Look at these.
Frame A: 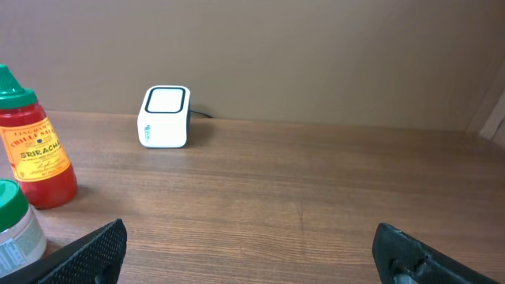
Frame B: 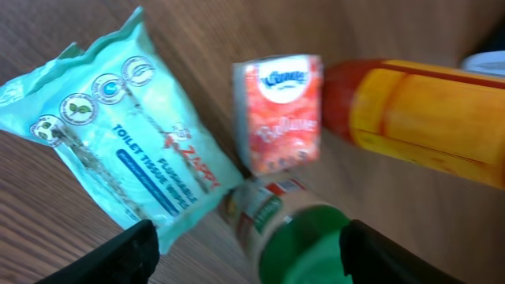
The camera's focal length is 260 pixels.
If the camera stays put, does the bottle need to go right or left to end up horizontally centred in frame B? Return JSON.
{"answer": "left"}
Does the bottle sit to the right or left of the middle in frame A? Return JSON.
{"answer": "left"}
